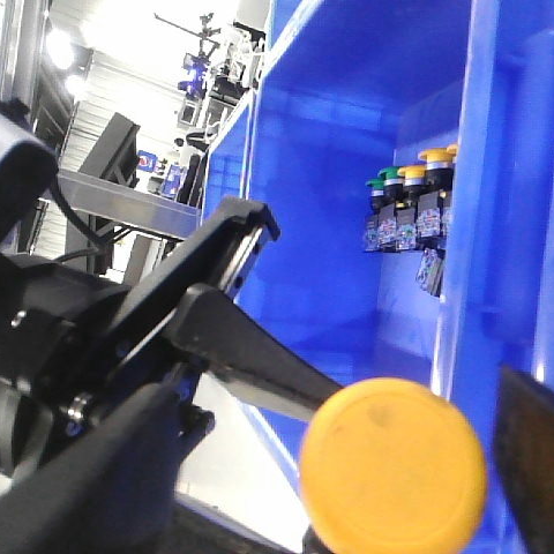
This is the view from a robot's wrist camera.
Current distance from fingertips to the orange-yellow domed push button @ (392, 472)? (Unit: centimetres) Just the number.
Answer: 2.2
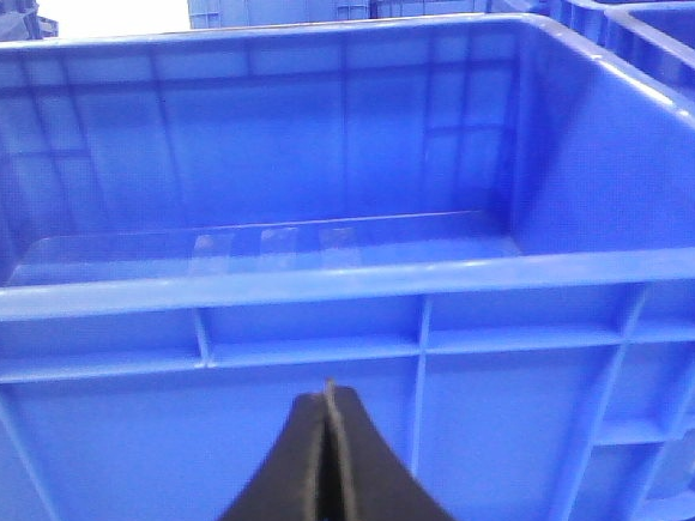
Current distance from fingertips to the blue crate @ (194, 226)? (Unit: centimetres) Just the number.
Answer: 37.6
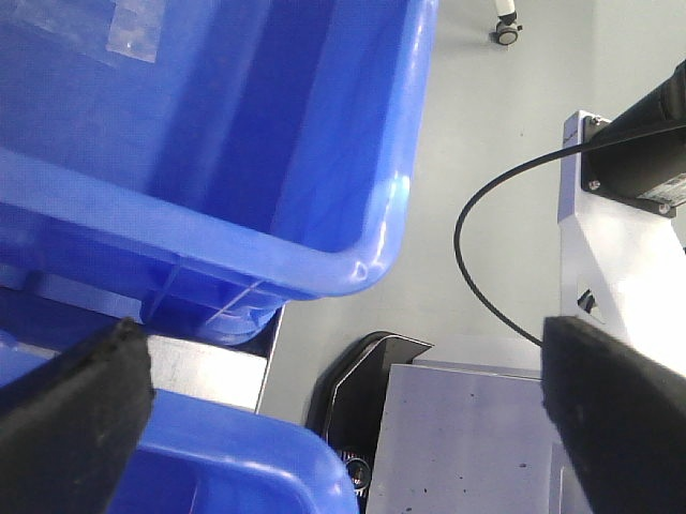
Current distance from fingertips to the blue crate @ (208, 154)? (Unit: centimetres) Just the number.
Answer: 28.2
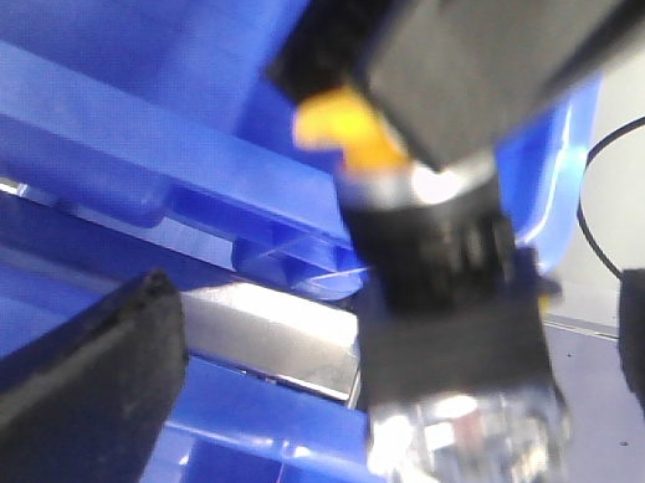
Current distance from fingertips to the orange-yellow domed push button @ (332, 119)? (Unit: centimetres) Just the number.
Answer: 4.5
